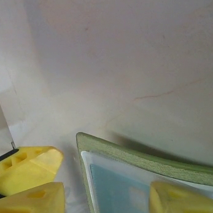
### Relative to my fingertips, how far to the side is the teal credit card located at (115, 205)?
0.4 cm right.

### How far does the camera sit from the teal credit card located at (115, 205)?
About 12.4 cm.

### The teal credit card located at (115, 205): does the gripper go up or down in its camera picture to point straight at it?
Down.

